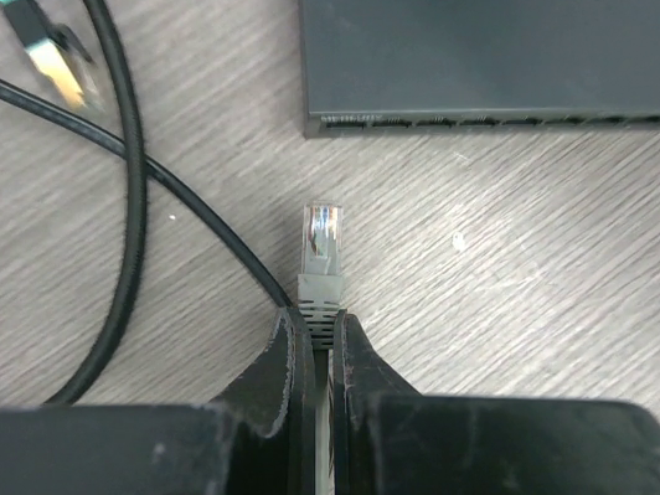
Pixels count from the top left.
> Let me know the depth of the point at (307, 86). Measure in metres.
0.142m
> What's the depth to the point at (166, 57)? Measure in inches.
6.4in
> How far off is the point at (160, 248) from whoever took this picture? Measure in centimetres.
15.8cm
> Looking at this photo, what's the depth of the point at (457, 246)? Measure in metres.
0.167m
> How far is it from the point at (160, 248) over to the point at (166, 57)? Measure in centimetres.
6.3cm
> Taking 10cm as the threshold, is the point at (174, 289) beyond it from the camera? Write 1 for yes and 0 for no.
1
